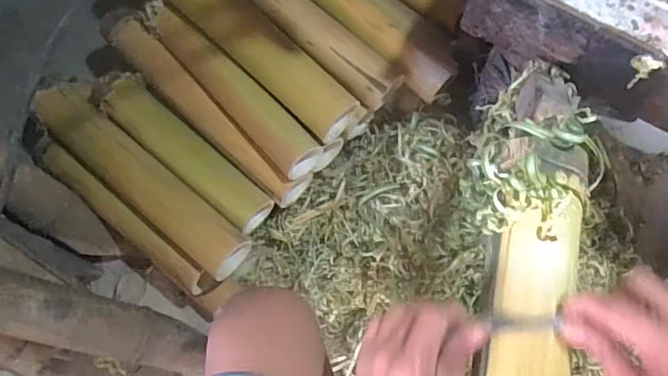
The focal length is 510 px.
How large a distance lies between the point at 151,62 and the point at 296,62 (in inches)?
10.19

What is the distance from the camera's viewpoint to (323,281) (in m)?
0.810

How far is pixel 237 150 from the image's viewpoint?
2.645 ft

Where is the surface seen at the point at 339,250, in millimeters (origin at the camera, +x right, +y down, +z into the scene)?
(9, 100, 820)

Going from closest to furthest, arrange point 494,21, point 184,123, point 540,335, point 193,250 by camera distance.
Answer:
1. point 540,335
2. point 494,21
3. point 193,250
4. point 184,123

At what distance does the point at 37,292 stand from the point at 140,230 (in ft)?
0.669

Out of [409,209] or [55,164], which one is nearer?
[409,209]

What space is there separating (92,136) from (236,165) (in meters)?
0.224

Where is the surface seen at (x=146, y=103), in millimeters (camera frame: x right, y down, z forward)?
(-296, -135, 826)

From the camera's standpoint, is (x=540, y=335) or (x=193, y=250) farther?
(x=193, y=250)

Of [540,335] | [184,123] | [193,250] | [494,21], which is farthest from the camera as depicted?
[184,123]

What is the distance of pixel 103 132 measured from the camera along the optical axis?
808mm

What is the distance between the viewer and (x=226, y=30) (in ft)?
2.540

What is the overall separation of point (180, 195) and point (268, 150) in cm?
14.7

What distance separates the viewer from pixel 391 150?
2.716ft

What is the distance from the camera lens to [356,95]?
30.26 inches

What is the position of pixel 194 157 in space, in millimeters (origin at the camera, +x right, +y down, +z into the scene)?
(-218, -49, 814)

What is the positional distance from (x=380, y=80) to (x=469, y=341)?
46.2 centimetres

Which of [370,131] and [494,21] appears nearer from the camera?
[494,21]

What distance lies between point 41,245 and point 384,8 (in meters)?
0.647

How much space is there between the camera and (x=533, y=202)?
0.397 m

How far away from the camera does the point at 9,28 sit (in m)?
1.016

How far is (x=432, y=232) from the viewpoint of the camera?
0.748 metres
